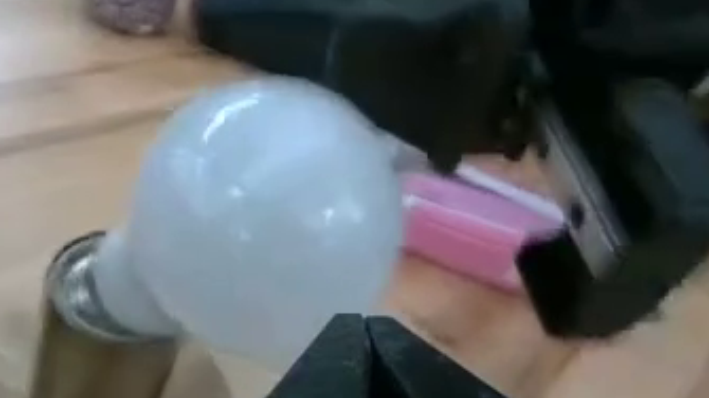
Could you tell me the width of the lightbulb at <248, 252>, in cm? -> 5.7 cm
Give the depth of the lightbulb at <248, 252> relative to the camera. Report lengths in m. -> 0.138 m
